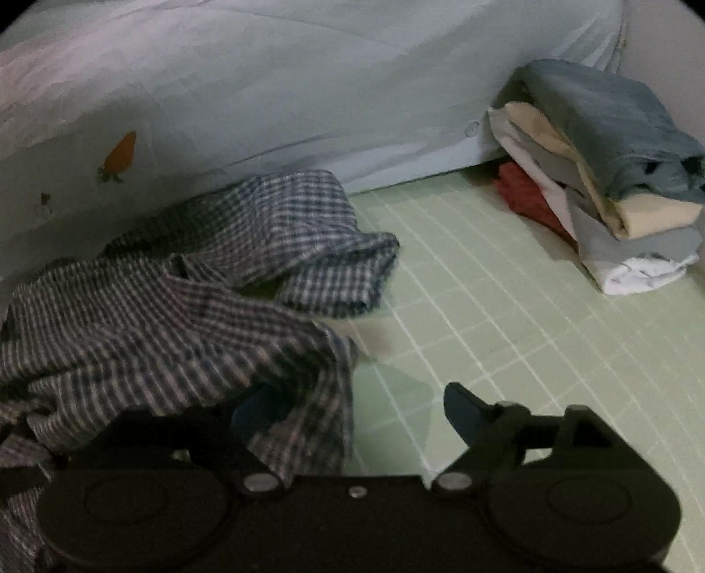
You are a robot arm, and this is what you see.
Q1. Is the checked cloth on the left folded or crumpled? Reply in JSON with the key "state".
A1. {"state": "crumpled"}

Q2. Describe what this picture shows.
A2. A dark robot gripper is over a pale green surface with white grid lines, with a crumpled checked garment on the left and a stack of folded clothes at the upper right.

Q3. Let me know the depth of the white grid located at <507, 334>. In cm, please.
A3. Maybe 23.8cm.

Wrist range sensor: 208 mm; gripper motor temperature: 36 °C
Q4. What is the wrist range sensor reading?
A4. The wrist range sensor reads 208 mm.

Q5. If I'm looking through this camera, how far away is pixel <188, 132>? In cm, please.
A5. Looks like 27.0cm.

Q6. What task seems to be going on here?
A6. Folding and stacking clothes

